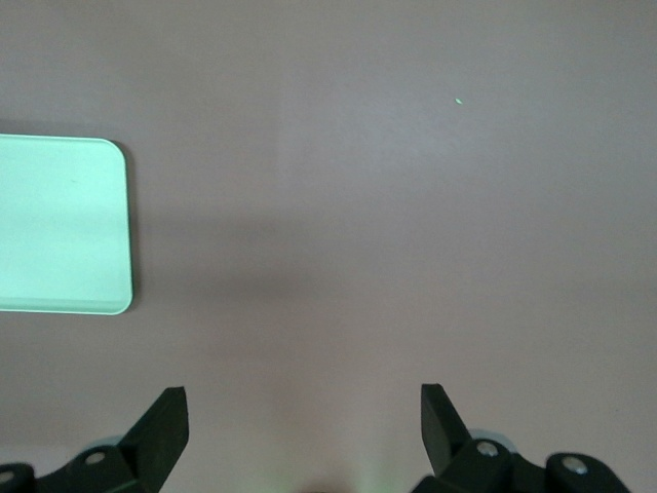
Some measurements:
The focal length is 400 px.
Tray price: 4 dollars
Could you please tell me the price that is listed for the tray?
The listed price of the tray is 4 dollars.
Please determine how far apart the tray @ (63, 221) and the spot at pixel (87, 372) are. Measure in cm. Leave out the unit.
25
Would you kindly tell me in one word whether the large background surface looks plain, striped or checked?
Plain
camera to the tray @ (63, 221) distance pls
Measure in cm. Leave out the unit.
59
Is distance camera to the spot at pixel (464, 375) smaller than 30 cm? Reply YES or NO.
NO.
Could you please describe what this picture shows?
A mint-green tray with rounded corners lies partly in view at the left on a plain grey surface, with two black gripper fingers at the bottom edge.
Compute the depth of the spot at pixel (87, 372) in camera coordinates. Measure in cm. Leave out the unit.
65
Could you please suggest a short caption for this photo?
Gripper above a nearly empty surface
